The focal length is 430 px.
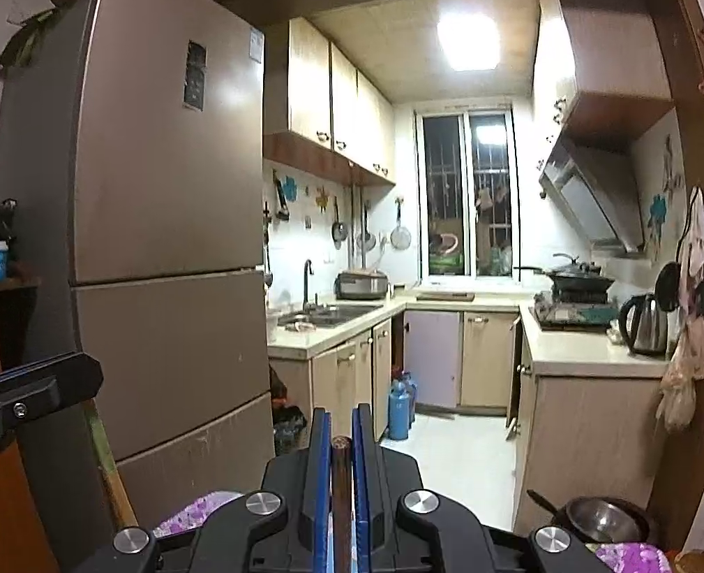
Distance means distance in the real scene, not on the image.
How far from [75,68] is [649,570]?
126.9cm

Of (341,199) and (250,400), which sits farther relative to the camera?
(341,199)

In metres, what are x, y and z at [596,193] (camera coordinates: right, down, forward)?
(1.082, -0.418, 1.657)

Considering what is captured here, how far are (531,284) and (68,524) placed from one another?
3099 mm

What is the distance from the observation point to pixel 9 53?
2.585ft

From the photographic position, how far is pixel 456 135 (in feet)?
10.494

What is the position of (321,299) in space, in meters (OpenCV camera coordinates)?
(-0.200, 0.086, 2.874)

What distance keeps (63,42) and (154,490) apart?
99.4 centimetres

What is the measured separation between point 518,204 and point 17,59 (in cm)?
316.0

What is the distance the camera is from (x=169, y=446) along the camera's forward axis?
0.807 meters

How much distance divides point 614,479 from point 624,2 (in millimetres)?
1660

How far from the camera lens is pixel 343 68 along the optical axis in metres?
2.243

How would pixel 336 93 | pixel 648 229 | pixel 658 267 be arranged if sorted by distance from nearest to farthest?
pixel 658 267, pixel 648 229, pixel 336 93

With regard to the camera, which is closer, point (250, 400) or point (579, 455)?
point (250, 400)

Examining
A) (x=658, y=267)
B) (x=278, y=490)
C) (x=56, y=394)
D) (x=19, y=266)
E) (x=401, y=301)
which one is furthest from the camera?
(x=401, y=301)

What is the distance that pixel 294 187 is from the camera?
2568 mm

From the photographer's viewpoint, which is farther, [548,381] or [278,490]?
[548,381]

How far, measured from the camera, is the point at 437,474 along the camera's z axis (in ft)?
6.659

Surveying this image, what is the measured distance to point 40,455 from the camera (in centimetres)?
79.2

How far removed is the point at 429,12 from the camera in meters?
1.816

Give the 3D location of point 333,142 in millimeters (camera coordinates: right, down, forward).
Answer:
(-89, -733, 2115)

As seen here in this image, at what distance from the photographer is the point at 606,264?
2.076m

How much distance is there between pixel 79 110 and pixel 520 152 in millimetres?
3070
